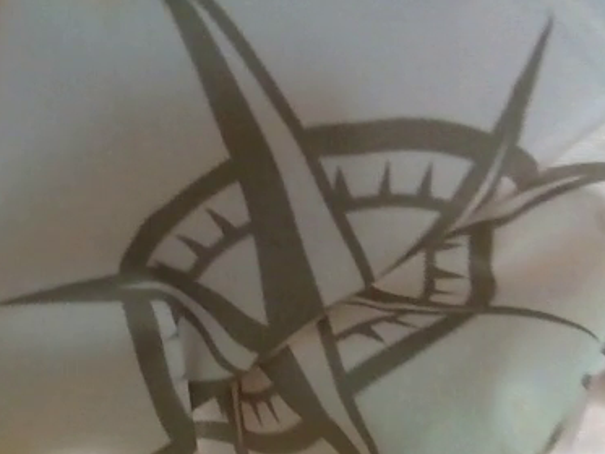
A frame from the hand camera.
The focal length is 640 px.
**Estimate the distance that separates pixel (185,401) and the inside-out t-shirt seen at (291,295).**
0.8 in

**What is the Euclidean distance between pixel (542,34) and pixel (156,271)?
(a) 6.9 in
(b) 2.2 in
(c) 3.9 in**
(b) 2.2 in

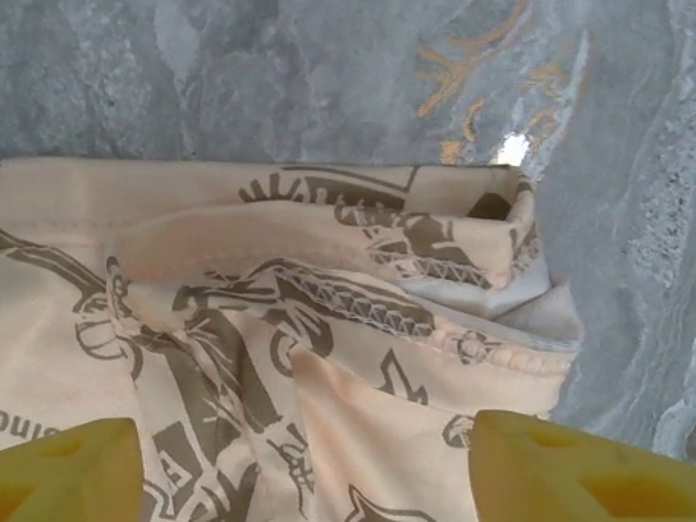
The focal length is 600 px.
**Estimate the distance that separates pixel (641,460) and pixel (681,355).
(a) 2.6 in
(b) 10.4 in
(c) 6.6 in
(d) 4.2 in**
(d) 4.2 in

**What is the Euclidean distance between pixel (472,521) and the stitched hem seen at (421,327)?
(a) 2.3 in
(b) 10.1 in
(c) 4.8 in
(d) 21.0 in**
(a) 2.3 in

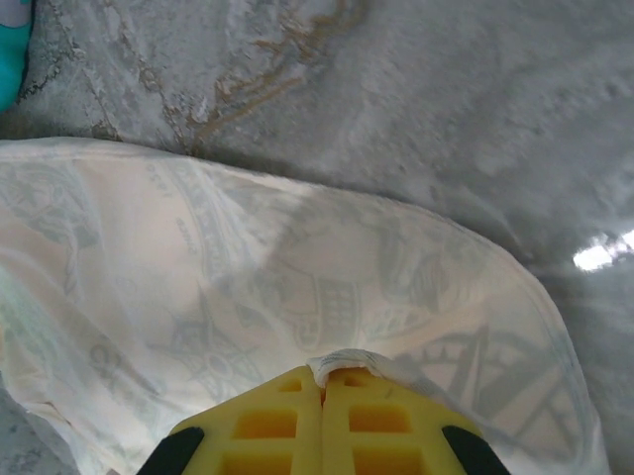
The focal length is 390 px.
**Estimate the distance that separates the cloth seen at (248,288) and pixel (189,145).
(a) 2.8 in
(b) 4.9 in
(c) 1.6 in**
(a) 2.8 in

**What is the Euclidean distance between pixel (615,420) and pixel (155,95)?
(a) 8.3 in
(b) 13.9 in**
(a) 8.3 in

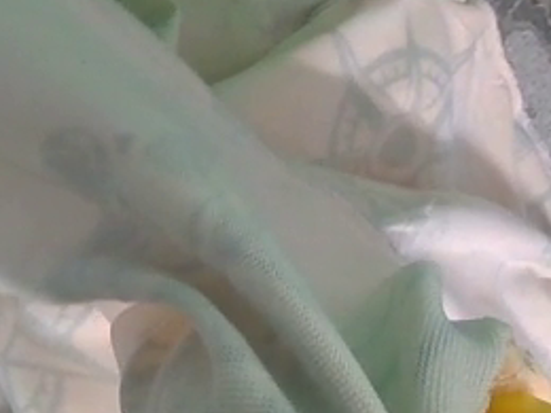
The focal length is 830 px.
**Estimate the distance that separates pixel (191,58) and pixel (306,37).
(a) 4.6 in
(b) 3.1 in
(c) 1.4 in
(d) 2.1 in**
(c) 1.4 in

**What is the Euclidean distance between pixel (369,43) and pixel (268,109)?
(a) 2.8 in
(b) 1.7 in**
(b) 1.7 in

